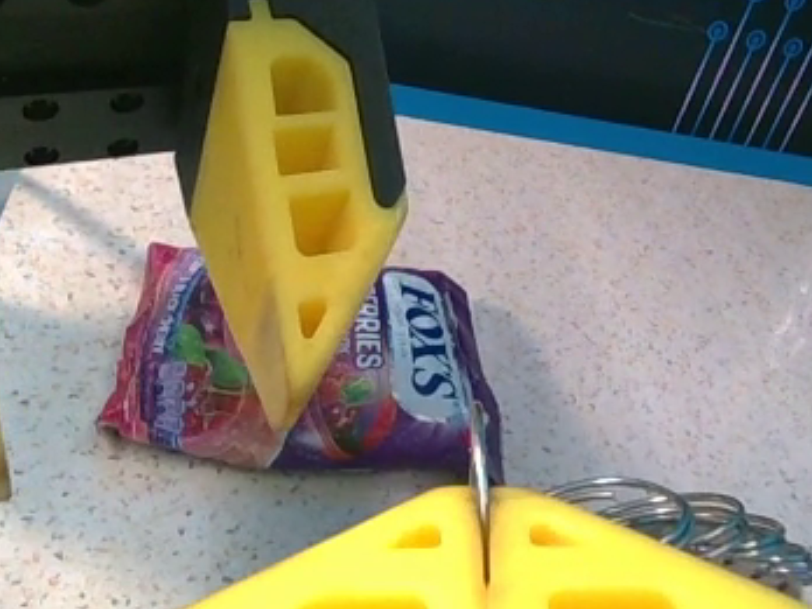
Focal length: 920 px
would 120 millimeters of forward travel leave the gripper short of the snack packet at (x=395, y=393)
Yes

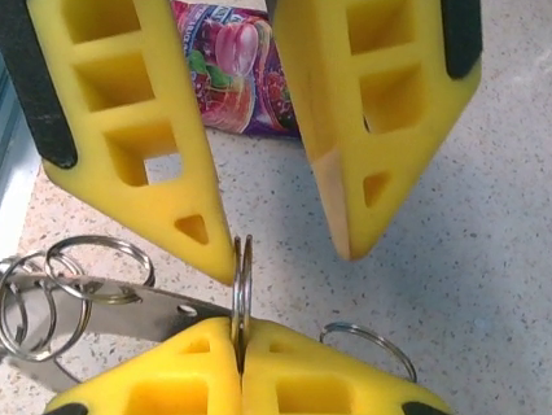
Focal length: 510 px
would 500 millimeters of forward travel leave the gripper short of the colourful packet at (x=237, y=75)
No

